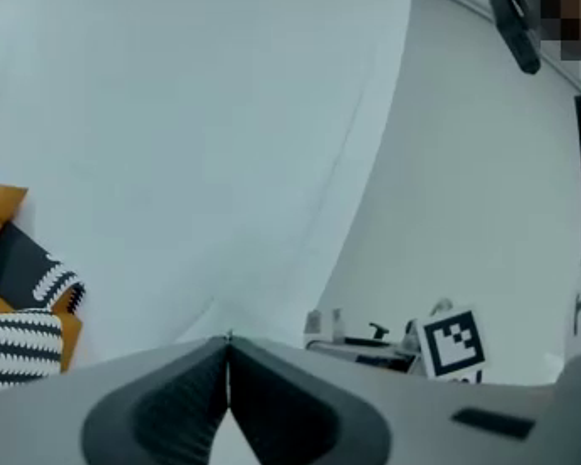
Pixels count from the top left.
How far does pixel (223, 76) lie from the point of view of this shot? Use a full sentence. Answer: The image puts pixel (223, 76) at a depth of 27.1 inches.
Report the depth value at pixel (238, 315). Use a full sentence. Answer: In this image, the depth of pixel (238, 315) is roughly 24.3 inches.
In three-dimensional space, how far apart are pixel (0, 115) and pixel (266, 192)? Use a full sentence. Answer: The distance separating pixel (0, 115) and pixel (266, 192) is roughly 51.5 inches.
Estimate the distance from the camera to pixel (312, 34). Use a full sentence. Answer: From where the picture was taken, pixel (312, 34) is about 28.3 inches away.
